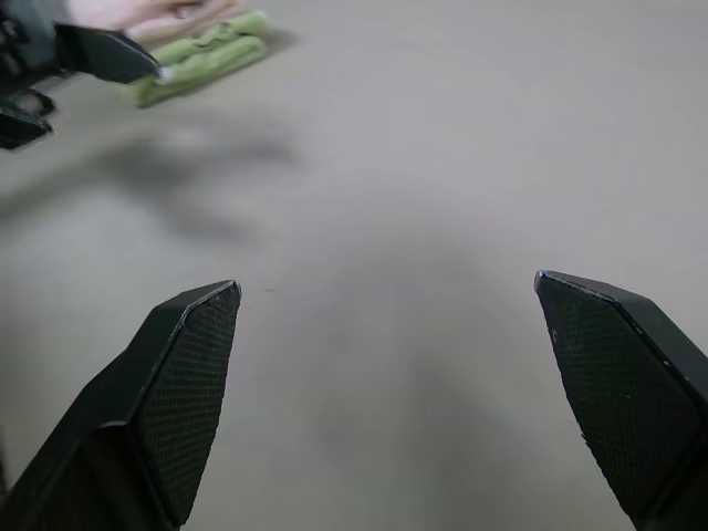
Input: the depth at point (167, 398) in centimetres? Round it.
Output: 6
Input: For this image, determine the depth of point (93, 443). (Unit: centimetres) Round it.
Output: 6
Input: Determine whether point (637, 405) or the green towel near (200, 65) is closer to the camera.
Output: point (637, 405)
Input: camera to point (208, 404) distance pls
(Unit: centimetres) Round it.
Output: 8
